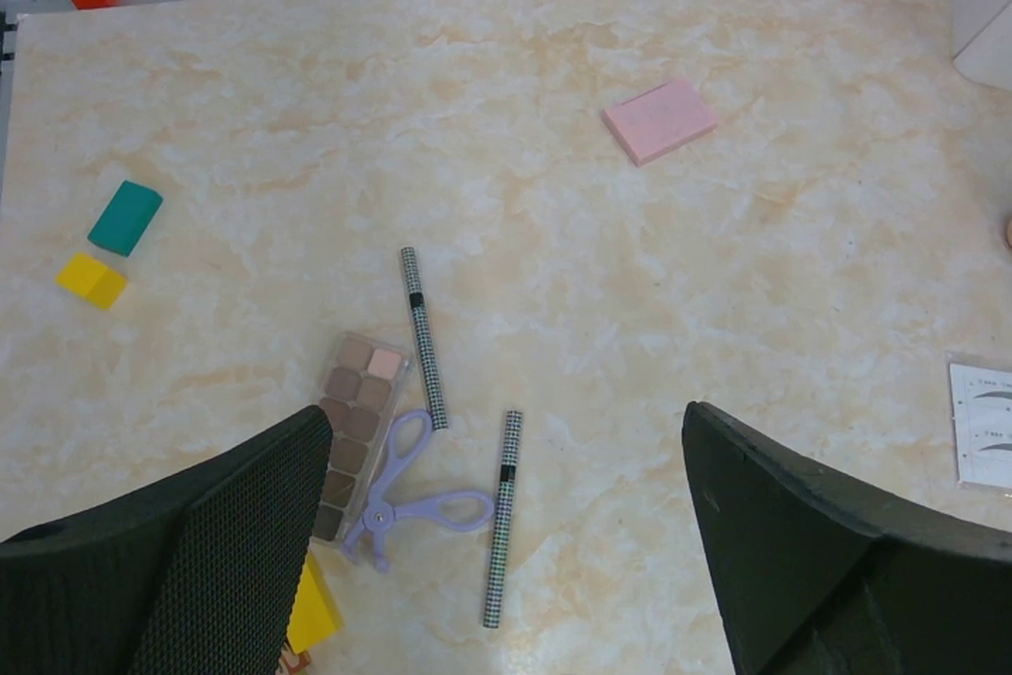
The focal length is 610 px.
Question: Judging by the image, which way, down or up, should the teal block located at [123, 222] go to reach the lilac curler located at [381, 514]?
Answer: Down

Question: in the photo, does the lilac curler have to go down or up to get to the palette?
Answer: Up

Question: To get the lilac curler over to the teal block located at [123, 222], would it have to go right or left in the image?
Answer: Left

